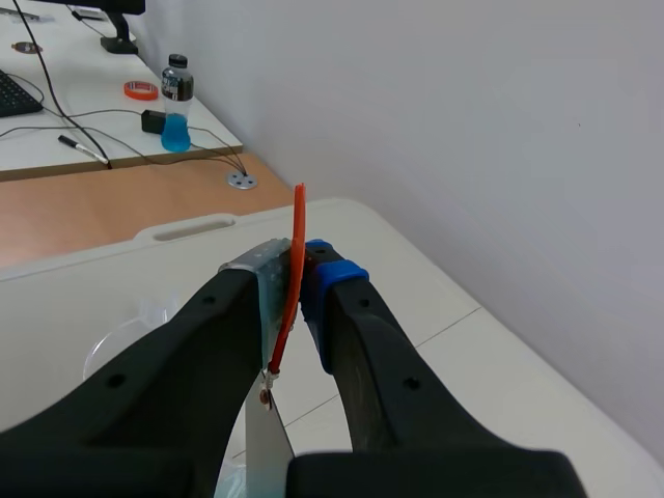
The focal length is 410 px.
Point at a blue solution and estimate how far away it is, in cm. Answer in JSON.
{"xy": [176, 140], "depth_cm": 99.1}
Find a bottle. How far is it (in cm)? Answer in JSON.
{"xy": [176, 78], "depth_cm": 88.8}
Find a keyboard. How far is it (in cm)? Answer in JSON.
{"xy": [17, 103], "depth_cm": 93.9}
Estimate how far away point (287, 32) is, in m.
0.88
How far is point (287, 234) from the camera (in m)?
0.54
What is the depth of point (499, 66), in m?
0.58
